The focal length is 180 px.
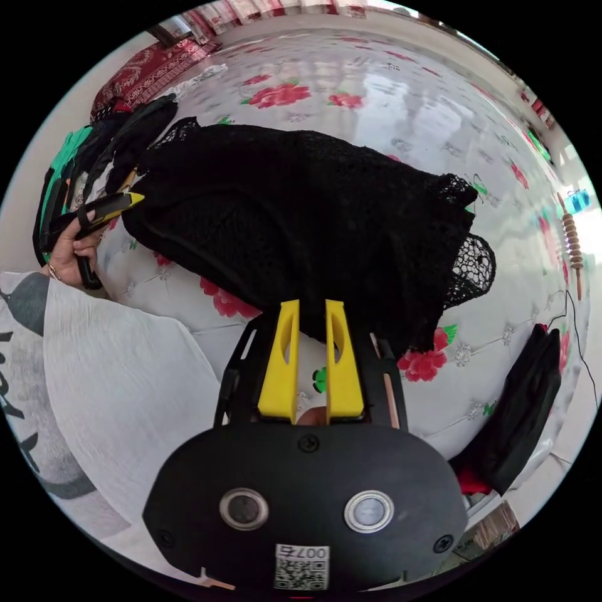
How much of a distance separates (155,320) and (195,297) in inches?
4.62

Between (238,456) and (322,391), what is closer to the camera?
(238,456)

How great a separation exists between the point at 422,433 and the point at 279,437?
30.2cm

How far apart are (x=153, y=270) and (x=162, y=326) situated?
0.11 meters

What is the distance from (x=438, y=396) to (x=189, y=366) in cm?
40.9

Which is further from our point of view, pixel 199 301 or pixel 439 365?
pixel 199 301

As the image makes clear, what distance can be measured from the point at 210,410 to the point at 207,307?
0.18 metres

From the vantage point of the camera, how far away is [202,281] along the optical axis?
0.25 metres

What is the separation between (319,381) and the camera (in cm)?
22.8

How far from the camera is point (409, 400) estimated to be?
211 millimetres

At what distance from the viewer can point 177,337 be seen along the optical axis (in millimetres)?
262

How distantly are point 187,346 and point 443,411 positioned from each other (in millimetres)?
437

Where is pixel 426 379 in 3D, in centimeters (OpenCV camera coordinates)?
(17.9, 10.2, 20.7)

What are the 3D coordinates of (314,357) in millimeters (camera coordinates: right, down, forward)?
(16, 65, 231)

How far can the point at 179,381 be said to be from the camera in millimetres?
257

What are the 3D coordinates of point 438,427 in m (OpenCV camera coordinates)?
(0.225, 0.196, 0.198)

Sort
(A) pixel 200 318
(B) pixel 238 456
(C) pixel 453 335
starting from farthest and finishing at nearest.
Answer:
(A) pixel 200 318 > (C) pixel 453 335 > (B) pixel 238 456

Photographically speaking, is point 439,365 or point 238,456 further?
point 439,365

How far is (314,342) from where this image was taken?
23.1 cm

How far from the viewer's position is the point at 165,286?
0.27 metres

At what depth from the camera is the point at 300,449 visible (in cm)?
4.3

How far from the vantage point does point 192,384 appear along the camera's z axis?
25.5 cm

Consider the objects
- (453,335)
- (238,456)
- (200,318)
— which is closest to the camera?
(238,456)
